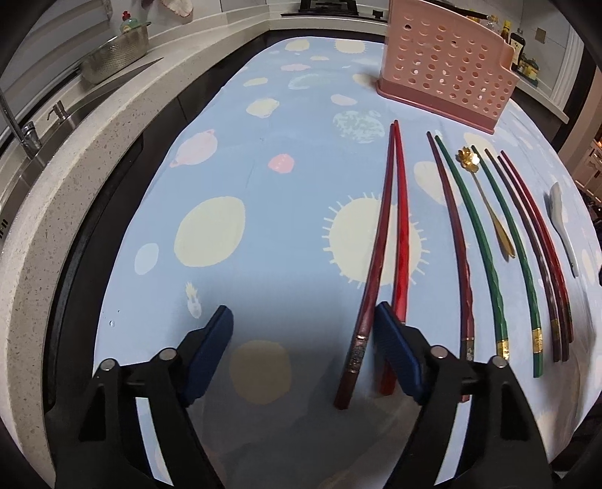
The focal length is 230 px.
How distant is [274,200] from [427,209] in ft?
0.362

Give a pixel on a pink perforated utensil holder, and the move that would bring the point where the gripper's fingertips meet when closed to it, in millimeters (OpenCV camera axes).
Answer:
(447, 78), offset (175, -232, 50)

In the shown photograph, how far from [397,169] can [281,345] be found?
0.506ft

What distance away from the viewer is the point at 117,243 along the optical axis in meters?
0.168

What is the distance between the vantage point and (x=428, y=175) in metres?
0.167

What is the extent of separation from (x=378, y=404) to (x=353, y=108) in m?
0.257

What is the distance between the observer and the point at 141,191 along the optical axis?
19.9cm

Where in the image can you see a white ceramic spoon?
(557, 208)

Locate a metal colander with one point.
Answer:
(112, 56)

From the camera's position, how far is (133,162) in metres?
0.184

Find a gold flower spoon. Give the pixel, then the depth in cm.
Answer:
(485, 199), 15.7 cm

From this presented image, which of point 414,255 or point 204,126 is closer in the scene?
point 414,255

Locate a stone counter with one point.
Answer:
(75, 158)

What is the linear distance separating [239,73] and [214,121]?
0.578 ft

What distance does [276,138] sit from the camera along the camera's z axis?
0.600 ft

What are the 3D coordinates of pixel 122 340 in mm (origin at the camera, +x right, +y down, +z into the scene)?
(-117, 63, 108)

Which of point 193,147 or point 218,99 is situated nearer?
point 193,147

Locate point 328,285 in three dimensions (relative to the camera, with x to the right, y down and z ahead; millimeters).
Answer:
(15, 23, 126)

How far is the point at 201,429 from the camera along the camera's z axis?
8.6cm

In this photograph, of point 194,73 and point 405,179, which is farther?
point 194,73

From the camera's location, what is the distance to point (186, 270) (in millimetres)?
130

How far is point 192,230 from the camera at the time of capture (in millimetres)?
143
